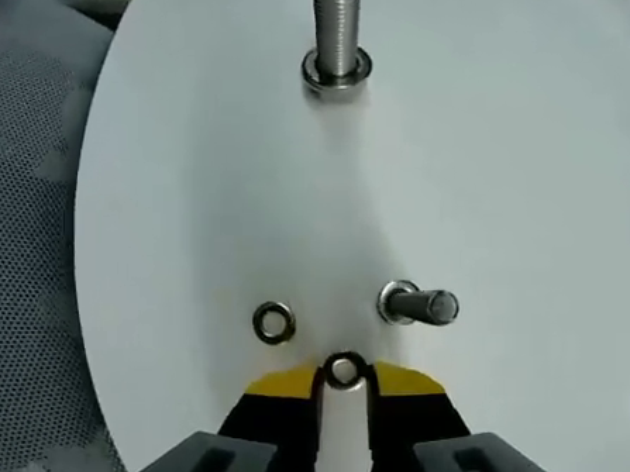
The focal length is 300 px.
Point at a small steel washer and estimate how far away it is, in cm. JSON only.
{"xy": [271, 306], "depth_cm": 13.0}
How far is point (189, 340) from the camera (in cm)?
12.8
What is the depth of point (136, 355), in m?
0.125
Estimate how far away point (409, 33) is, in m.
0.166
